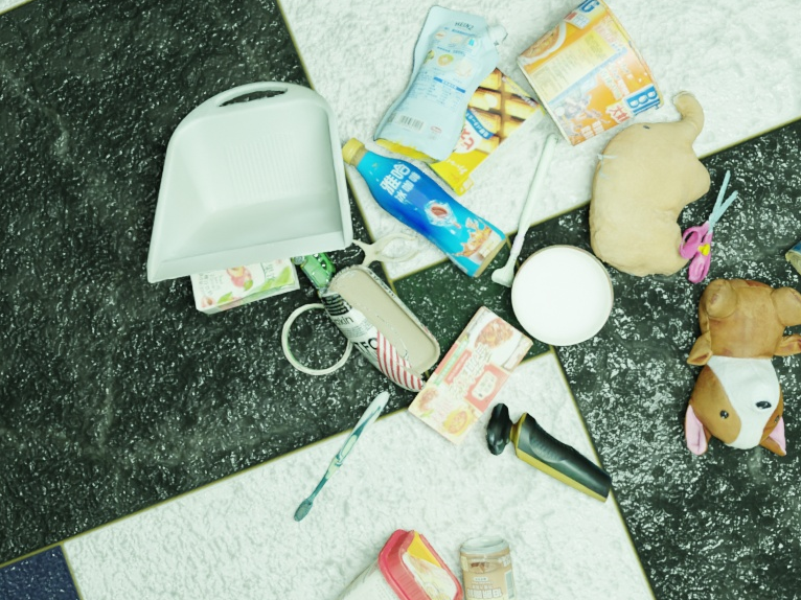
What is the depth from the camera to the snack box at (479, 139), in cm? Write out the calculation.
Opposite edges: (521, 87), (436, 174)
Real size parallel to the image plane ≈ 14.2 cm
Size in pixels = √((521 - 436)² + (174 - 87)²) = 122 px
Focal length ≈ 960 px
Depth = focal length × real size / size in pixels = 960 × 14.2 / 122 = 111.7 cm
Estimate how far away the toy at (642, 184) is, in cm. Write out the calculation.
Opposite edges: (684, 91), (629, 274)
Real size parallel to the image plane ≈ 21.7 cm
Size in pixels = √((684 - 629)² + (274 - 91)²) = 191 px
Depth = focal length × real size / size in pixels = 960 × 21.7 / 191 = 109.1 cm
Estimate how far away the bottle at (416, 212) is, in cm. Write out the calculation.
Opposite edges: (344, 144), (492, 259)
Real size parallel to the image plane ≈ 22.0 cm
Size in pixels = √((492 - 344)² + (259 - 144)²) = 187 px
Depth = focal length × real size / size in pixels = 960 × 22.0 / 187 = 112.9 cm
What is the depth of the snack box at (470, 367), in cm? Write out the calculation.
Opposite edges: (509, 323), (433, 429)
Real size parallel to the image plane ≈ 15.4 cm
Size in pixels = √((509 - 433)² + (429 - 323)²) = 130 px
Depth = focal length × real size / size in pixels = 960 × 15.4 / 130 = 113.7 cm
